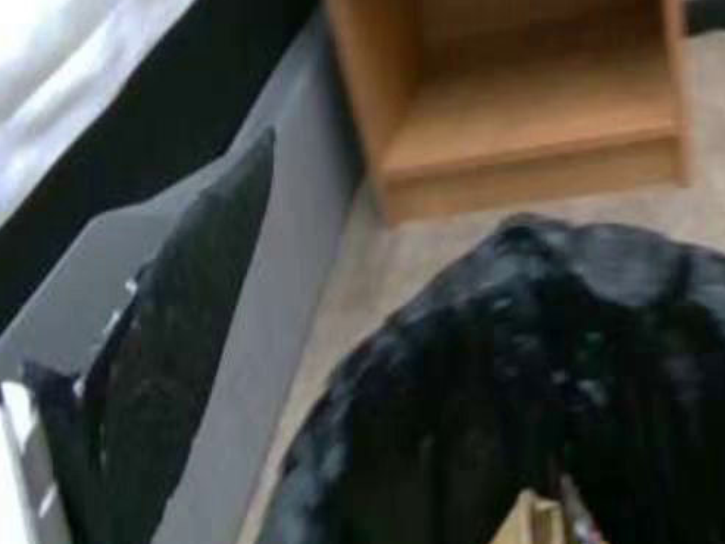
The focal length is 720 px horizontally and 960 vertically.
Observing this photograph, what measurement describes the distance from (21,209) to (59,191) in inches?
1.53

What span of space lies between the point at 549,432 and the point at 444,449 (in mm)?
60

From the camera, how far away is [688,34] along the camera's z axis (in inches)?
40.55

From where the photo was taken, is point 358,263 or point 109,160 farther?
point 358,263

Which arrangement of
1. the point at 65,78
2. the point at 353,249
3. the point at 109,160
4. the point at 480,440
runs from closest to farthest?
the point at 480,440, the point at 65,78, the point at 109,160, the point at 353,249

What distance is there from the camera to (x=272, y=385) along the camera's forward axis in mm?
781

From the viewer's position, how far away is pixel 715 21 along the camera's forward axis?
1017 millimetres

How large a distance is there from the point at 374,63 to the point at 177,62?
0.280 meters

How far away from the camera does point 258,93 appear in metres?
0.864

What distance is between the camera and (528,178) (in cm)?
88.4

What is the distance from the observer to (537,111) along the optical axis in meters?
0.903

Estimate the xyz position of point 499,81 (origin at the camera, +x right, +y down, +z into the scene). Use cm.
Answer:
(19.1, -20.0, 98.2)

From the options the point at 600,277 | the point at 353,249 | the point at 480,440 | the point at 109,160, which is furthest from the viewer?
the point at 353,249

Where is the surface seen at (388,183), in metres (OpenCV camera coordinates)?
(0.036, -0.087, 0.941)

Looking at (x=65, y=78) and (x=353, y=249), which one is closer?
(x=65, y=78)

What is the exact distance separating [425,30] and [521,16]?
0.155 metres

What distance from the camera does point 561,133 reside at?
85.0 centimetres

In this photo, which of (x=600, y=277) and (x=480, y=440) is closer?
(x=600, y=277)

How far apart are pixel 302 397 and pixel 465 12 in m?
0.559

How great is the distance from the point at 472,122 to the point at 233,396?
1.353ft

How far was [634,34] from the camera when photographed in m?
0.947

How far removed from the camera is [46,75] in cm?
51.1

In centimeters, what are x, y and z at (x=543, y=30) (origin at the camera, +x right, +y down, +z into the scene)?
(27.3, -27.5, 104.9)
